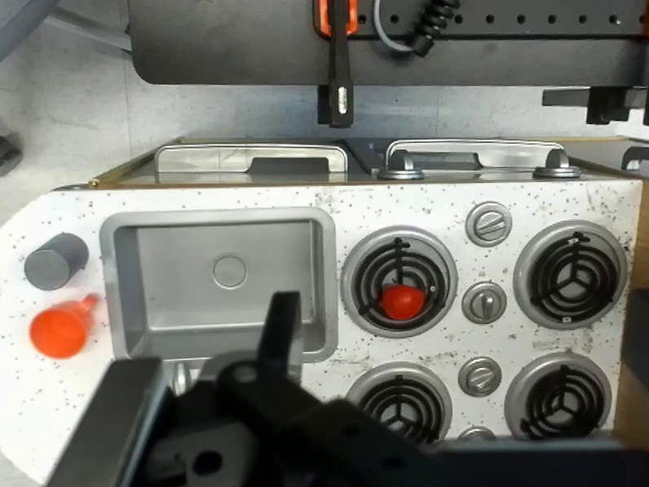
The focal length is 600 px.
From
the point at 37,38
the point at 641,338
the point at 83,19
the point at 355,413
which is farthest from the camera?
the point at 37,38

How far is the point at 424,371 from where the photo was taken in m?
0.70

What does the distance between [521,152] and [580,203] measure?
125 millimetres

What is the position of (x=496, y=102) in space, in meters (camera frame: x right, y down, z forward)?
(0.342, -0.281, 1.171)

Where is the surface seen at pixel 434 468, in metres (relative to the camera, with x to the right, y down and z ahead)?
(0.015, 0.031, 0.082)

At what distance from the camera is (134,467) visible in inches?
3.58

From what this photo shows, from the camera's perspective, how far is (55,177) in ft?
3.89

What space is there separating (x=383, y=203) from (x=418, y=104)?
0.58m

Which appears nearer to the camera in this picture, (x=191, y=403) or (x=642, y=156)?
(x=191, y=403)

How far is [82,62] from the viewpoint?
1136mm

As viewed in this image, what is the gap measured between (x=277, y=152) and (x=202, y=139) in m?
0.45

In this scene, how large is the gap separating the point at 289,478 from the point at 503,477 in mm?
33

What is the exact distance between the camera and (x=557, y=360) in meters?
0.70

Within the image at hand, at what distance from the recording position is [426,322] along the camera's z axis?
2.229 ft

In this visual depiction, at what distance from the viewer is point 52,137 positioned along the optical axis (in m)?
1.17

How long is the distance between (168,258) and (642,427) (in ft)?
1.96

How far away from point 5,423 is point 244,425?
0.69m

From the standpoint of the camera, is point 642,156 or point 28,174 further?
point 28,174

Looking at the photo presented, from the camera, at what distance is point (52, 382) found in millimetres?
686

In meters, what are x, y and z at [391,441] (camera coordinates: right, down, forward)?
(0.010, 0.030, 0.089)

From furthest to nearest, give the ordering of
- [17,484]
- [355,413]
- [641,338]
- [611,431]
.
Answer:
[17,484] > [611,431] > [641,338] > [355,413]

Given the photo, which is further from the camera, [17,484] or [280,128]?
[17,484]

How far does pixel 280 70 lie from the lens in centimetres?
49.6
